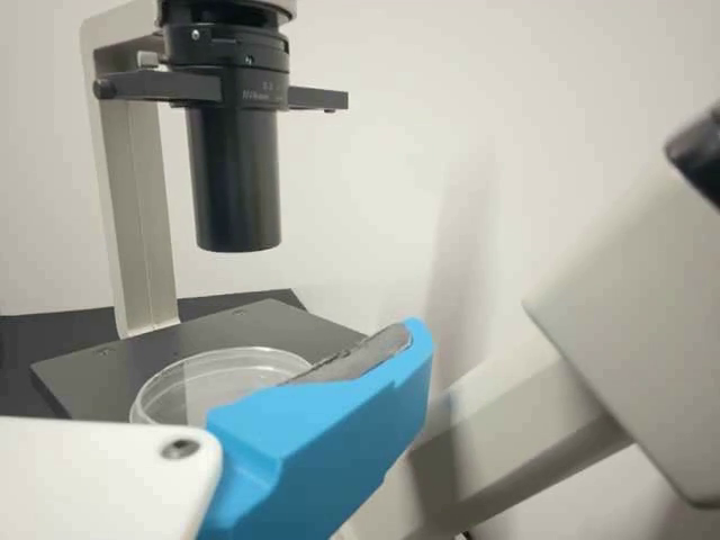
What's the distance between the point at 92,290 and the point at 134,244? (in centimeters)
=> 64.9 centimeters.
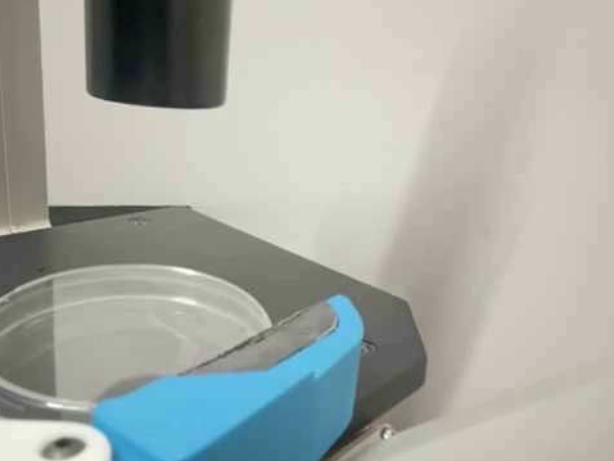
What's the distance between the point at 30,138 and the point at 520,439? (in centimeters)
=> 27.3 centimeters.
